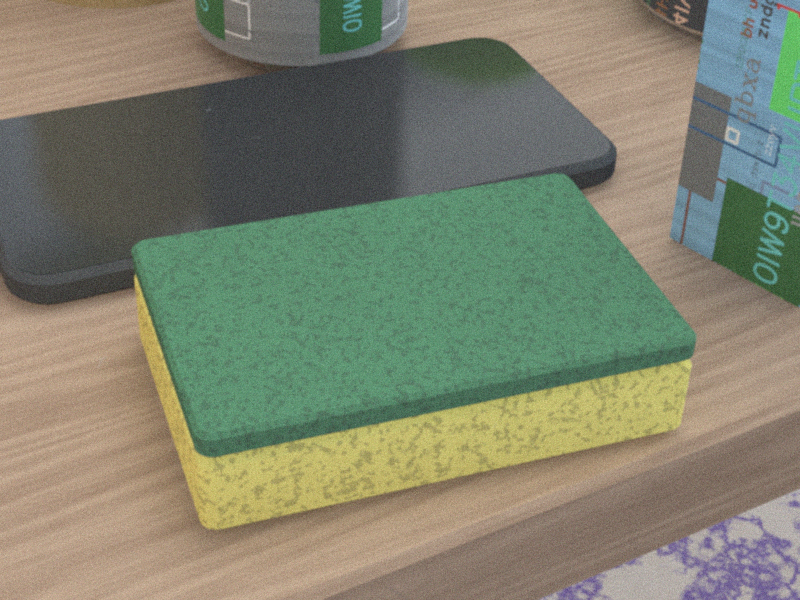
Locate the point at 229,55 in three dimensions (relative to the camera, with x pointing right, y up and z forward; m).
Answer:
(-0.050, 0.071, 0.428)

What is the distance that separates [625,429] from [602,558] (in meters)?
0.030

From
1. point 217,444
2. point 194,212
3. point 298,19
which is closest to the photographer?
point 217,444

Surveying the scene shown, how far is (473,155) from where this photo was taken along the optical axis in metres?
0.377

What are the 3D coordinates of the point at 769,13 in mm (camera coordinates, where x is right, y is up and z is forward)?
(79, 61, 314)

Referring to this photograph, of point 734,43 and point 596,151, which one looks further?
point 596,151

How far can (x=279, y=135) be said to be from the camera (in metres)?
0.382

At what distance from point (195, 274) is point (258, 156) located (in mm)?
78

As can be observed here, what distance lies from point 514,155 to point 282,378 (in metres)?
0.125

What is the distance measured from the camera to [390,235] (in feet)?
1.035

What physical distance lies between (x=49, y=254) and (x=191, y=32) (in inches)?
5.19

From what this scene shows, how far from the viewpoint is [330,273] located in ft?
0.996

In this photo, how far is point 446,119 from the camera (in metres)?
0.391

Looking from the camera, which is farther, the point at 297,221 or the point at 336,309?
the point at 297,221

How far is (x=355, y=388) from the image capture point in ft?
0.900

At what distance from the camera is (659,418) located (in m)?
0.299

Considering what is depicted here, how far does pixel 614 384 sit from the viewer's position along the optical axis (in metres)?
0.289
